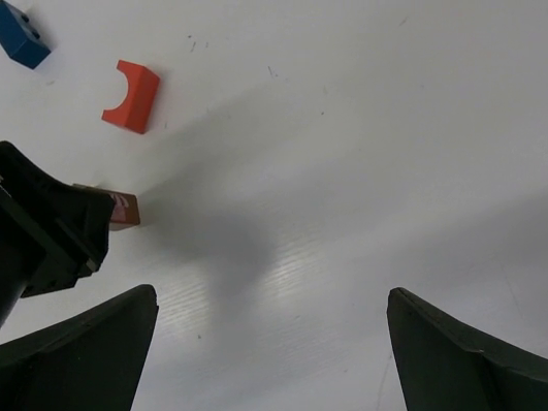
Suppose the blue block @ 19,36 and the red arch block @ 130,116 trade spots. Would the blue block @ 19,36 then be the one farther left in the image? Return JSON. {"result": "no"}
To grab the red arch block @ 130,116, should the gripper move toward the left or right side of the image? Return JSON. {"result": "left"}
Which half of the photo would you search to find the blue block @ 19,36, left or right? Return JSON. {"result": "left"}
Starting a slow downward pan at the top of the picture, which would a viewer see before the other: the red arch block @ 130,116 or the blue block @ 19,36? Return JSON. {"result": "the blue block"}
